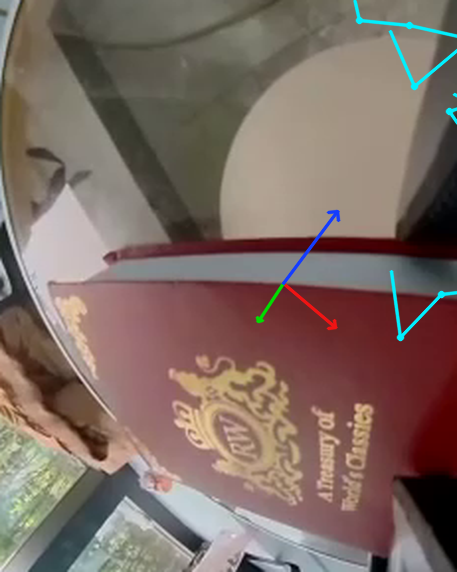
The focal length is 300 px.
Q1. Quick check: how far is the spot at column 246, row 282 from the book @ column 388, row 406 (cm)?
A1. 6.8

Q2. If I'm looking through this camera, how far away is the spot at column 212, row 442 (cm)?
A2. 13.1

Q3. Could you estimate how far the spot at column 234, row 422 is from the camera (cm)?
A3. 12.0

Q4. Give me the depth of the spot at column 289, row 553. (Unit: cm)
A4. 54.0

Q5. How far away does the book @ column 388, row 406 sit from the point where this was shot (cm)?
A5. 9.2

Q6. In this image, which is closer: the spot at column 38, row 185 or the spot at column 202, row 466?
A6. spot at column 202, row 466

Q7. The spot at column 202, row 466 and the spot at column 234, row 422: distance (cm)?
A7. 4.7

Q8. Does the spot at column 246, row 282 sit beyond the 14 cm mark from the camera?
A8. no

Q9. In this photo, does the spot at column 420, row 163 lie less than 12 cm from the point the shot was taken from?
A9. yes

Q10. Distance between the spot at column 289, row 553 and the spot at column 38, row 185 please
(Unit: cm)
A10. 85.9

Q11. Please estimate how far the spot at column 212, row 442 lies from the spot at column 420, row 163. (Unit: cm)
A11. 13.9

